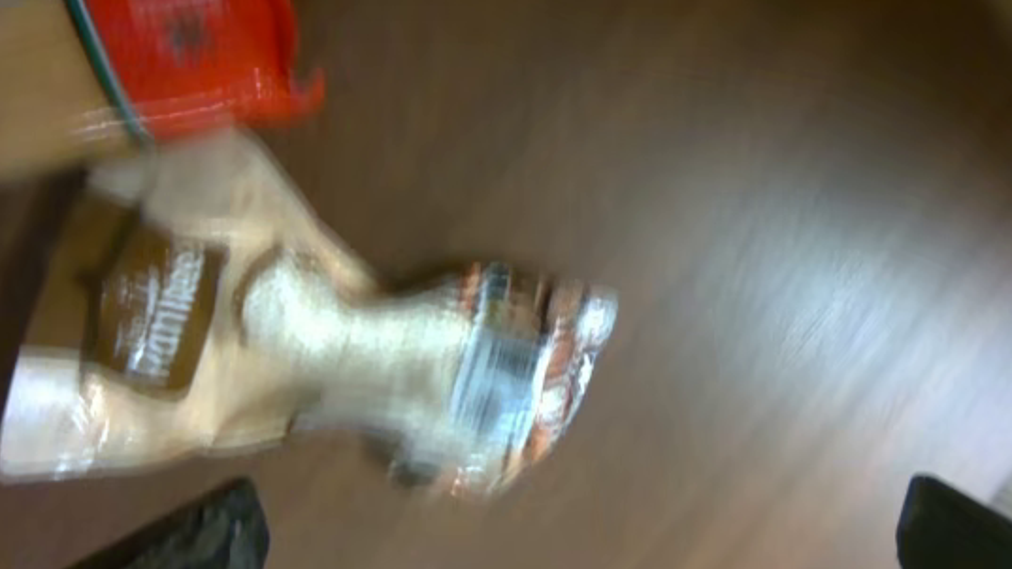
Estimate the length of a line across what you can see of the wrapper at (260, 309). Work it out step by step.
Actual span ≈ 22.3 cm
Endpoints: (38, 302), (612, 321)
Apparent span = √((612 − 38)² + (321 − 302)²) = 574 px
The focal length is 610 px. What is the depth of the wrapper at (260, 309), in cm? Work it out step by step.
Depth = focal length × actual span / apparent span = 610 × 22.3 / 574 = 23.7 cm
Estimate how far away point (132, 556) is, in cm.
6.9
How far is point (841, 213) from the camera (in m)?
0.32
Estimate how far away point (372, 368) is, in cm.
25.3
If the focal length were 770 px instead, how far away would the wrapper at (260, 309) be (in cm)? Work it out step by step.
Depth = focal length × actual span / apparent span = 770 × 22.3 / 574 = 29.9 cm
